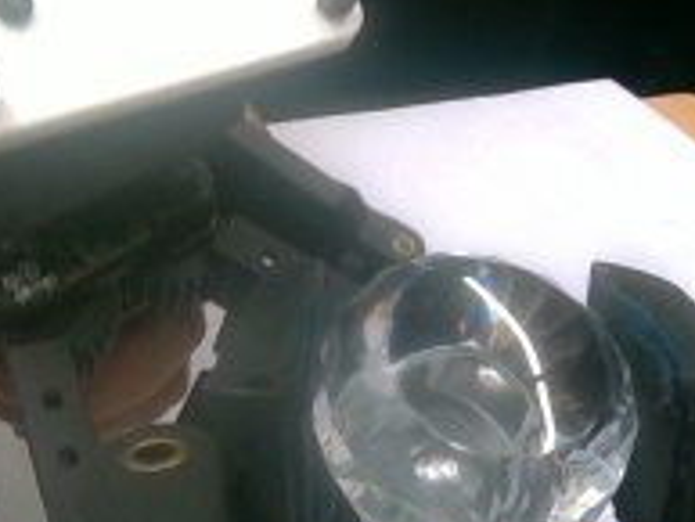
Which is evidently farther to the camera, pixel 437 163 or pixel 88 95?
pixel 437 163

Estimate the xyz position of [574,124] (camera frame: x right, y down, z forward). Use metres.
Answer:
(0.156, -0.093, 0.533)

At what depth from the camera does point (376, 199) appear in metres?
0.44

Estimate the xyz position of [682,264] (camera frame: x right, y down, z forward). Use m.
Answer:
(0.182, 0.002, 0.415)

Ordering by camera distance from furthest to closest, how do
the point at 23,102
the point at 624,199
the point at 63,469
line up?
the point at 624,199
the point at 63,469
the point at 23,102

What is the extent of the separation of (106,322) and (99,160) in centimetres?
3.1

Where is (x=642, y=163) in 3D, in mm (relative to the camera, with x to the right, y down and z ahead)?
(190, -62, 497)

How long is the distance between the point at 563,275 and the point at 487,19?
3.567 ft

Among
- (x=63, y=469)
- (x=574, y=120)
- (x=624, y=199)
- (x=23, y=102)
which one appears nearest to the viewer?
(x=23, y=102)

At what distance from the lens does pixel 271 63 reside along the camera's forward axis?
0.360ft

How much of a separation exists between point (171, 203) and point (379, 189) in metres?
0.31

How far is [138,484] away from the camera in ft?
0.21

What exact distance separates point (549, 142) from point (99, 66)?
44.4cm

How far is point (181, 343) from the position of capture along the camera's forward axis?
0.19 meters

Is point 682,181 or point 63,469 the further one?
point 682,181

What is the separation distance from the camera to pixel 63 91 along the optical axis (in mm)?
97

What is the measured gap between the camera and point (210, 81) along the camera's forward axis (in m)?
0.11

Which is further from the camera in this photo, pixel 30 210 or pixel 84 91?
pixel 30 210

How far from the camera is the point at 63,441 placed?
0.13 m

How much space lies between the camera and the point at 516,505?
0.07 m

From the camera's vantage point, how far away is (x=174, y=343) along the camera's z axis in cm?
18.3

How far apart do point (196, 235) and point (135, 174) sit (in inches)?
0.72
